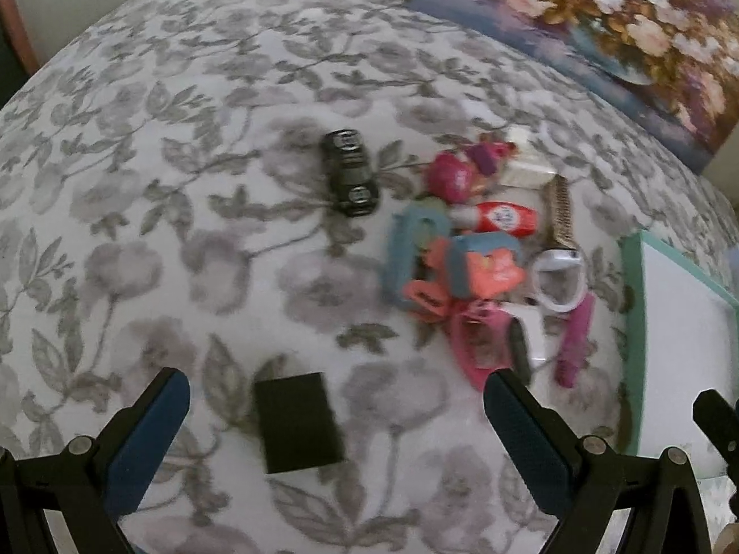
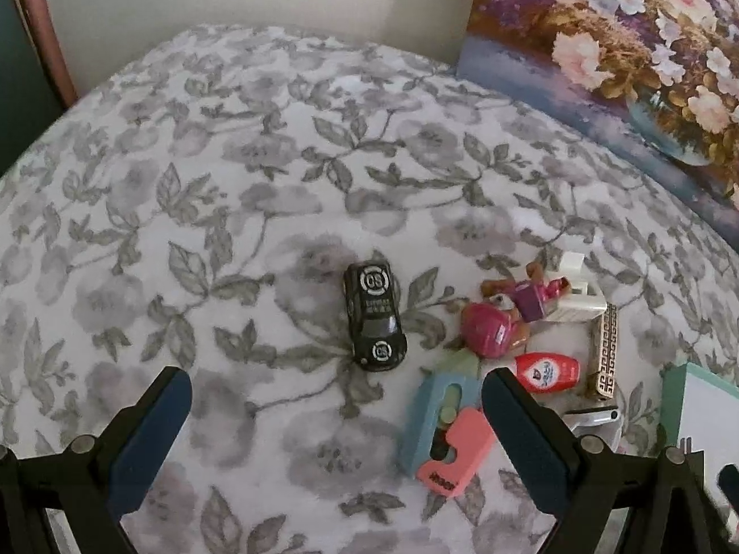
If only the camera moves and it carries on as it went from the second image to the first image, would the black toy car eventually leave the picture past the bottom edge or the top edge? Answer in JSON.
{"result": "the top edge"}

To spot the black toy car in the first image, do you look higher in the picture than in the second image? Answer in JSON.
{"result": "yes"}

